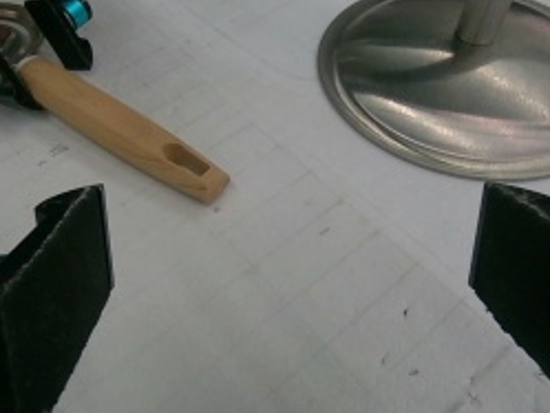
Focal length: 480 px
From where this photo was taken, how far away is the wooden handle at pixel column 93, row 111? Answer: Approximately 21.0 centimetres.
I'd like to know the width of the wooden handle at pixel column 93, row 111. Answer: The wooden handle at pixel column 93, row 111: about 1.9 centimetres.
